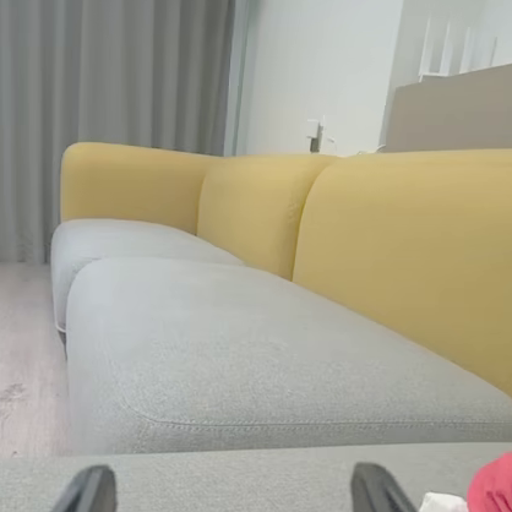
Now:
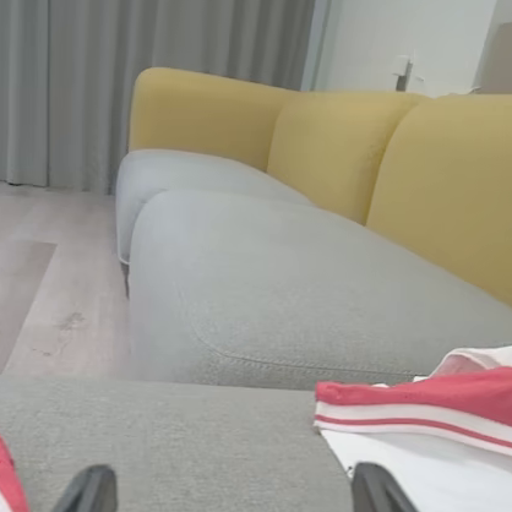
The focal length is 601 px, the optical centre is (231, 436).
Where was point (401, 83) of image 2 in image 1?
[314, 145]
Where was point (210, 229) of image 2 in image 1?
[138, 297]
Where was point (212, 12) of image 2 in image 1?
[132, 88]
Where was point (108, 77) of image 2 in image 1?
[36, 153]
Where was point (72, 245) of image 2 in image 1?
[10, 316]
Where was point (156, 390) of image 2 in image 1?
[79, 465]
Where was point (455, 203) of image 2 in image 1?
[369, 255]
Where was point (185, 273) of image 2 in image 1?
[114, 342]
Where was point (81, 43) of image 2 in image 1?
[7, 122]
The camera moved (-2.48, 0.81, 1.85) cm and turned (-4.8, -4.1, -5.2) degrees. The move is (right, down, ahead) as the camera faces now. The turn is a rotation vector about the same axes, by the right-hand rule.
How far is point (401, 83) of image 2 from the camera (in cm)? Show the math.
Same point in image 1: (314, 145)
Lens distortion: too large to triangulate
Estimated depth ≈ 212.1 cm
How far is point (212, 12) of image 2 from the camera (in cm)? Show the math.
Same point in image 1: (132, 88)
Lens distortion: too large to triangulate
Estimated depth ≈ 305.3 cm
